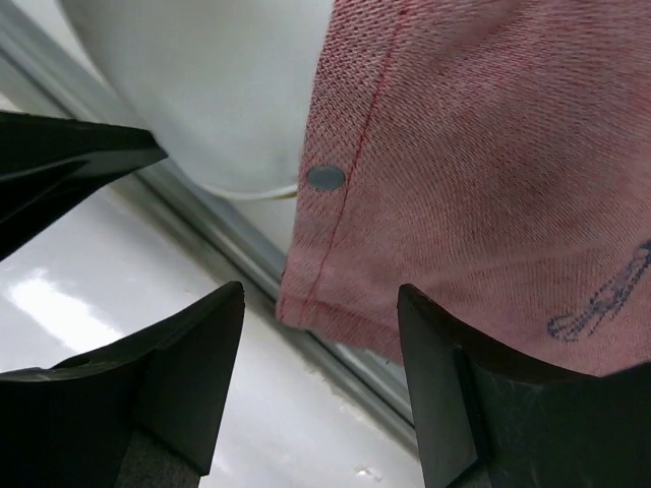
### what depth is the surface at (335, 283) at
19.2 cm.

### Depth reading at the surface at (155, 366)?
7.7 cm.

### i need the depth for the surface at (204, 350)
10.5 cm.

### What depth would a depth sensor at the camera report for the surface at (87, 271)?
27.3 cm.

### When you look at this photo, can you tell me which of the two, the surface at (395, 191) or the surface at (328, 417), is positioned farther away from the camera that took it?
The surface at (328, 417).

